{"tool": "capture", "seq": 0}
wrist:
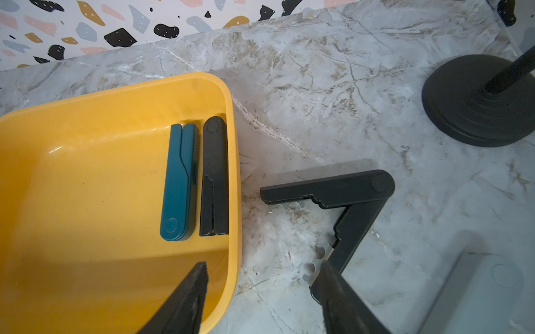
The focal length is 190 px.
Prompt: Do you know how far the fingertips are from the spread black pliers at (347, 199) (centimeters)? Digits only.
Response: 13.4

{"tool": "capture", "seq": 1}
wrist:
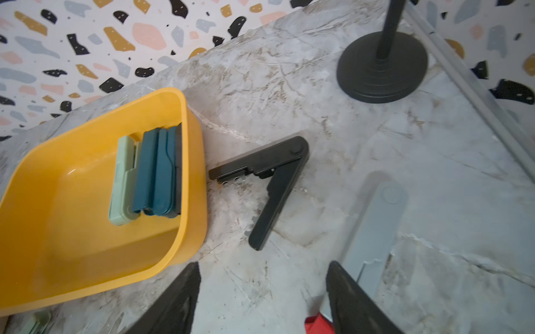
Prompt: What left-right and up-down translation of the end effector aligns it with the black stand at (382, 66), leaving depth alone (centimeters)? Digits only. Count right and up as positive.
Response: (+16.0, +8.7)

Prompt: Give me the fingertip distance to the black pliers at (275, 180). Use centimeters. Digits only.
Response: 14.6

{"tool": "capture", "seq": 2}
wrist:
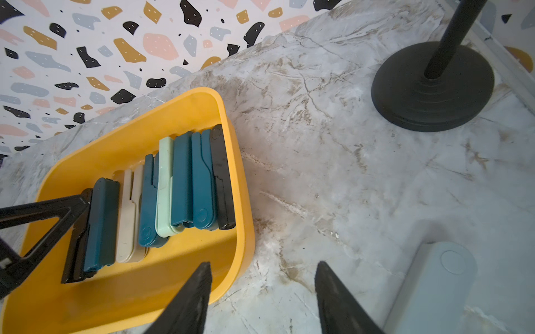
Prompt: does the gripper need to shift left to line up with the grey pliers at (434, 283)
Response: No

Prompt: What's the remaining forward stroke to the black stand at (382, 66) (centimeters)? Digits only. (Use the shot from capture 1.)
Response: 22.3

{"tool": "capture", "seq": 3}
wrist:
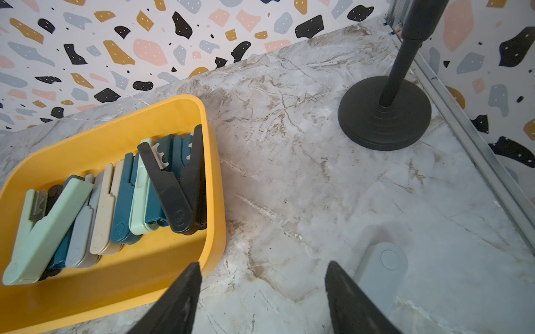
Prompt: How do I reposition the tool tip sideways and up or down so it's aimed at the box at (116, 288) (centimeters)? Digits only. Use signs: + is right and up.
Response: (-20.7, -17.1)

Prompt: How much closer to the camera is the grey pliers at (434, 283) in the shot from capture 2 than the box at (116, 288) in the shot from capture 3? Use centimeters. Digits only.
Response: 10.8

